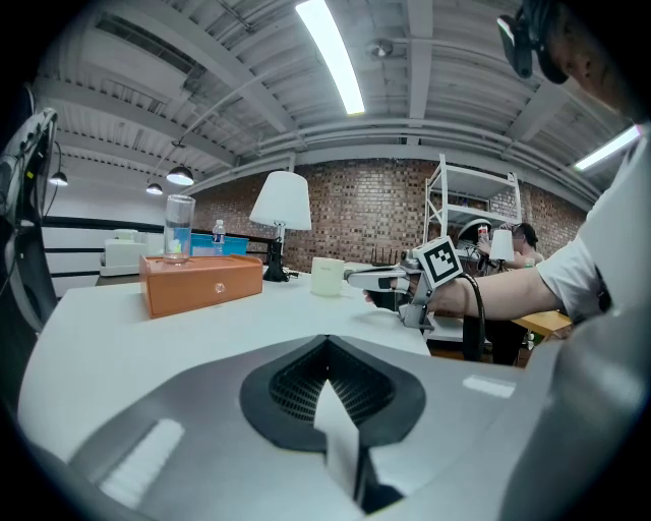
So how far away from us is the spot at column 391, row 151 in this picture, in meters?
1.943m
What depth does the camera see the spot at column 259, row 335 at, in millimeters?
191mm
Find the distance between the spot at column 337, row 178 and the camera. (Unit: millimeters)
2269mm
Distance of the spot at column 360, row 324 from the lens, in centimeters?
26.2cm
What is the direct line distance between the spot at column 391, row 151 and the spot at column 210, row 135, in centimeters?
343.8cm
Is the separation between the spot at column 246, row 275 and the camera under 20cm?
No
